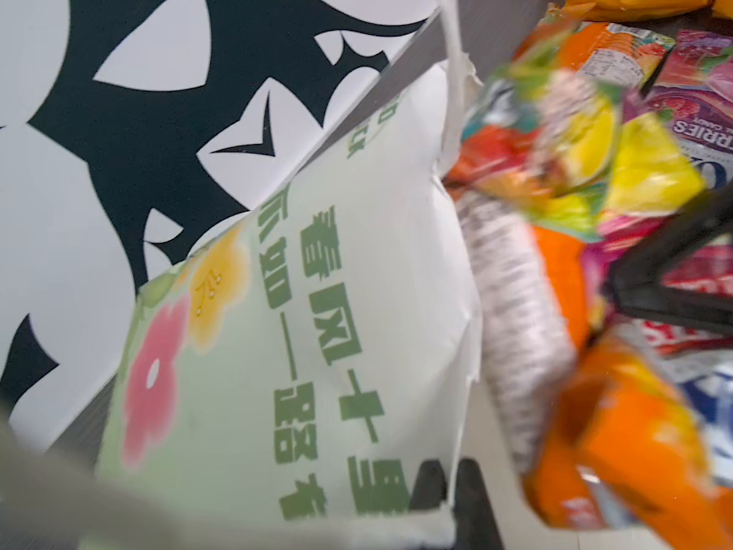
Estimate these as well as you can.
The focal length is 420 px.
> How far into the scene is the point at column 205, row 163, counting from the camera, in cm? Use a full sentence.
From where the picture was taken, the point at column 205, row 163 is about 46.3 centimetres away.
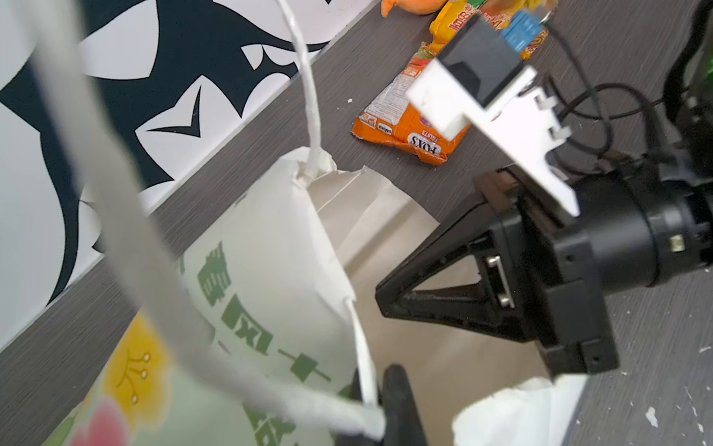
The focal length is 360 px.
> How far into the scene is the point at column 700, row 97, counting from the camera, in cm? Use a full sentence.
From where the picture was taken, the point at column 700, row 97 is about 12.1 centimetres away.
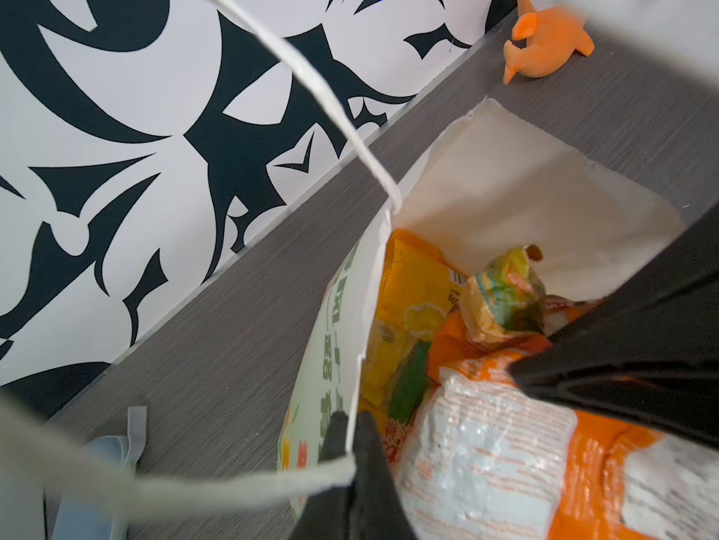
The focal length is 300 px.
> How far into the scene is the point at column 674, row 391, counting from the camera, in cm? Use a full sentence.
From where the picture was taken, the point at column 674, row 391 is about 9.2 centimetres away.
